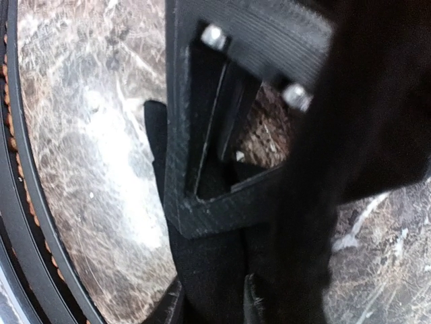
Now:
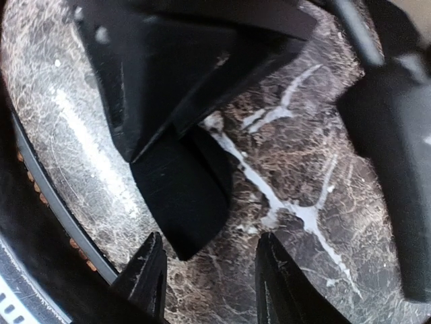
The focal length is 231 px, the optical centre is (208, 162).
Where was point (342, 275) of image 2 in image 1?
out of view
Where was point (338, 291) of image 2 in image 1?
out of view
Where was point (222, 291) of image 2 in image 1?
out of view
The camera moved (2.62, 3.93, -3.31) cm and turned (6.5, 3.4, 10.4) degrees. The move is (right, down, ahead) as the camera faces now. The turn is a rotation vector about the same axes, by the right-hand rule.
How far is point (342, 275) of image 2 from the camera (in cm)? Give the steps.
Match in image 1: out of view, so can't triangulate
Estimated depth ~ 13.6 cm
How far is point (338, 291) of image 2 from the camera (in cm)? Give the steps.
Match in image 1: out of view, so can't triangulate
Estimated depth ~ 13.6 cm
